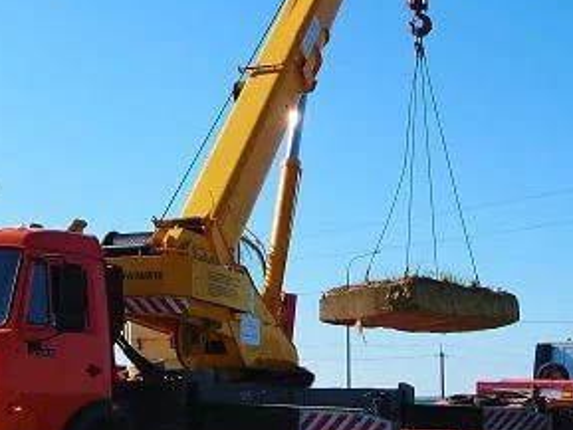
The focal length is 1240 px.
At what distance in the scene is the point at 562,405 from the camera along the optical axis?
25464 millimetres

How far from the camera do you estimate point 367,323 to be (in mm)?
18519

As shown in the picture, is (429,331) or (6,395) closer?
(6,395)

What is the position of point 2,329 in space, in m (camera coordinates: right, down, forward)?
(-2.20, 0.89, 9.77)

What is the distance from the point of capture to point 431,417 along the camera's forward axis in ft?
60.4

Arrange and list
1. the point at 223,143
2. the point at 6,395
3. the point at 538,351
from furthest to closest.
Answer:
the point at 538,351 > the point at 223,143 > the point at 6,395

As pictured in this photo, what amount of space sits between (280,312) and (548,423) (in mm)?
4881

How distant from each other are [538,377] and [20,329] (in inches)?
869

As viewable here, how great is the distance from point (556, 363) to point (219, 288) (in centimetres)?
1863

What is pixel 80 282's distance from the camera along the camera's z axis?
34.3 ft

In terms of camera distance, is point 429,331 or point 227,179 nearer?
point 227,179

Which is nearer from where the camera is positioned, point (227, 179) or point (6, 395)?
point (6, 395)

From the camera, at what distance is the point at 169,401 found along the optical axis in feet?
39.8

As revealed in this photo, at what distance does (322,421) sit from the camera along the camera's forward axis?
13.4 m

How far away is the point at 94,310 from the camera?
1074cm

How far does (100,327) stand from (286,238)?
5544 mm

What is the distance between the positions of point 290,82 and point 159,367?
4.67m

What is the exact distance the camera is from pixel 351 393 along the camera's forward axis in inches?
584

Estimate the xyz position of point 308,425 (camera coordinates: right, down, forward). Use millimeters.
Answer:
(233, 2233, 13250)

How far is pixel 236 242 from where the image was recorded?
14445 millimetres

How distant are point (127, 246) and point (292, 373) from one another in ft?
10.1

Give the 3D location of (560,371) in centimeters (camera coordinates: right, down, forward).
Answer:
(658, 377, 2976)

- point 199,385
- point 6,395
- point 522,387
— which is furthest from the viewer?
point 522,387
